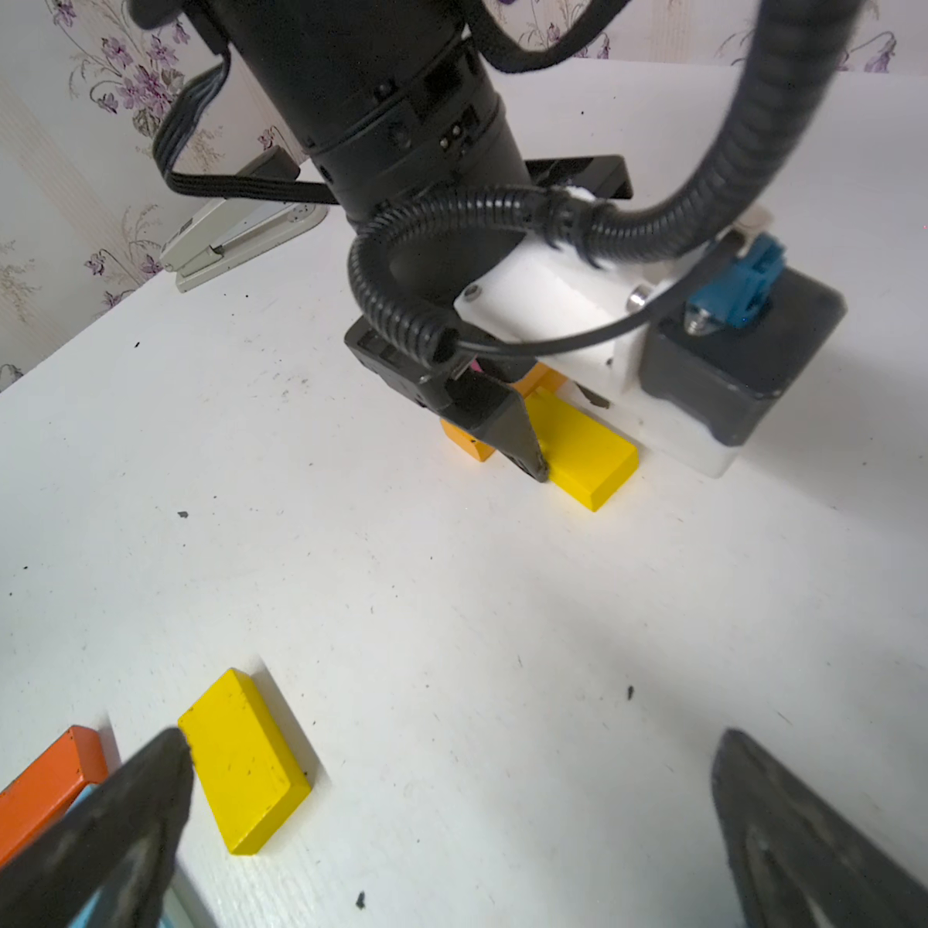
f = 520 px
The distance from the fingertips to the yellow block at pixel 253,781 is 14.1 cm.
